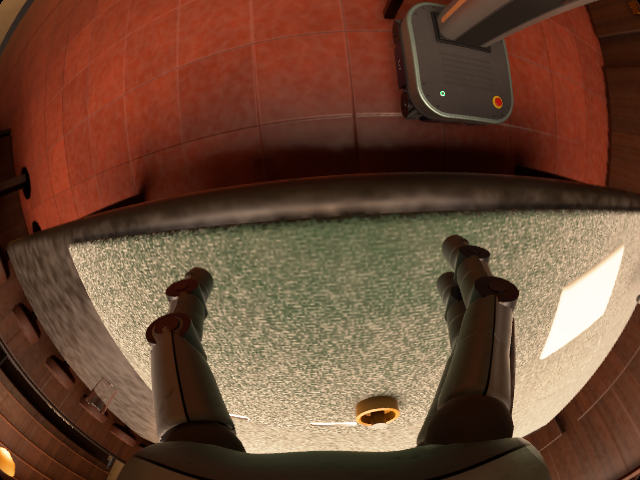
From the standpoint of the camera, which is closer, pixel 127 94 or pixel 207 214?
pixel 207 214

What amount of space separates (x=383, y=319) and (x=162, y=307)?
26.3cm

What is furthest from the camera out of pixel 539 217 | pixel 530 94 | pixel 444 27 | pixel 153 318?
pixel 530 94

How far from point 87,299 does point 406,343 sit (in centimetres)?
54.5

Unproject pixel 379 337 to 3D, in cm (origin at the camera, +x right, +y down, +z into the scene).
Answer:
(6.5, 10.6, 24.1)

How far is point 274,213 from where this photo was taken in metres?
0.212

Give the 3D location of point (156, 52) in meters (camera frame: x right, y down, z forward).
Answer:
(-0.842, -0.966, 0.756)

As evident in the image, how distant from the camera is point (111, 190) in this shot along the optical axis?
1.058 m

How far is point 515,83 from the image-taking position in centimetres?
72.6

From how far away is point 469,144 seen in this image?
88.7 cm

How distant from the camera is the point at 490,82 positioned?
0.568m

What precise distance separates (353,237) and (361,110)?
0.874 metres

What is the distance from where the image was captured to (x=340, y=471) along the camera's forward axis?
0.073 feet

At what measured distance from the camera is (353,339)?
0.243 meters

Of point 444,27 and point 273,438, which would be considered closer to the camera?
point 273,438

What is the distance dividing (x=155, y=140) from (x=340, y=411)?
52.36 inches

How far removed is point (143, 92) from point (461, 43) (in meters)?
1.445

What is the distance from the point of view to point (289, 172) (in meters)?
0.997

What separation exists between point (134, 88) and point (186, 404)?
150.9cm

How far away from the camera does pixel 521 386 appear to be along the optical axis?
0.302 m

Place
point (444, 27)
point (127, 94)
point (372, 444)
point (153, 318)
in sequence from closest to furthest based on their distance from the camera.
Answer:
point (153, 318), point (372, 444), point (444, 27), point (127, 94)

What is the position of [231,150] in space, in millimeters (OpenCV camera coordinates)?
(-394, -398, 967)
